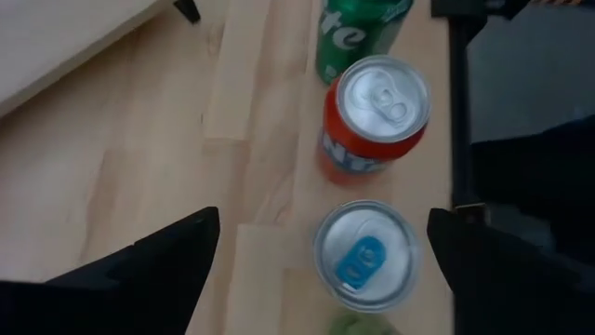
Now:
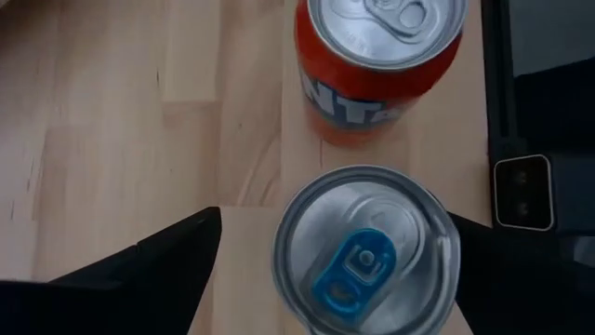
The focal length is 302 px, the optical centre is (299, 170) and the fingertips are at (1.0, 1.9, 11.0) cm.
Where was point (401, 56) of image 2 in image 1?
[389, 134]
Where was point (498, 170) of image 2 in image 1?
[456, 213]
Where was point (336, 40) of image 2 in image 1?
[351, 120]
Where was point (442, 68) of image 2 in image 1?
[412, 143]
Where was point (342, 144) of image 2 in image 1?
[342, 183]
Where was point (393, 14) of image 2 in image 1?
[387, 109]
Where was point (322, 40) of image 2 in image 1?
[342, 118]
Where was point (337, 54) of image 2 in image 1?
[351, 128]
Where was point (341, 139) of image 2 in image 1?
[343, 179]
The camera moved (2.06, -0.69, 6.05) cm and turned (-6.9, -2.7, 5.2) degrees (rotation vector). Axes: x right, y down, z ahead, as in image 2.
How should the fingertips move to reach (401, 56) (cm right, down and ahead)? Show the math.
Match in image 1: (389, 134)
Lens distortion: small
Corrected for the turn = (389, 134) rotated by (6.9, 2.7, -5.2) degrees = (402, 86)
Shift in y = 86 - 56 = 30 px
Pixels from centre = 86 - 170 = -84 px
Depth = (focal length * move down - pixels from centre * move ahead) / shift = (302 * (-0.69) - (-84) * 6.05) / 30 = (-208.38 - (-508.2)) / 30 = 299.82 / 30 = 10.0 cm
Right of the camera = (x - centre x) * depth / focal length = (401 - 299) * 10.0 / 302 = 3.4 cm
Down from the camera = (y - centre y) * depth / focal length = (56 - 170) * 10.0 / 302 = -3.8 cm
From the fingertips = (right, down, depth) - fingertips = (3.4, -3.8, 10.0) - (1.0, 1.9, 11.0) = (2.4, -5.7, -1.0) cm
Between the fingers? no
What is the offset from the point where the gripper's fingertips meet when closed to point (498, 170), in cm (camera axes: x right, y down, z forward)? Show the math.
Match in image 1: (456, 213)
Lens distortion: small
Corrected for the turn = (456, 213) rotated by (6.9, 2.7, -5.2) degrees = (475, 162)
Shift in x = 475 - 498 = -23 px
Pixels from centre = 475 - 299 = 176 px
Depth = (focal length * move right - pixels from centre * move ahead) / shift = (302 * 2.06 - 176 * 6.05) / (-23) = (622.12 - 1064.8) / (-23) = -442.68 / (-23) = 19.2 cm
Right of the camera: about 12.8 cm
Down from the camera: about 0.0 cm
From the fingertips = (right, down, depth) - fingertips = (12.8, 0.0, 19.2) - (1.0, 1.9, 11.0) = (11.8, -1.9, 8.2) cm
Between the fingers? no
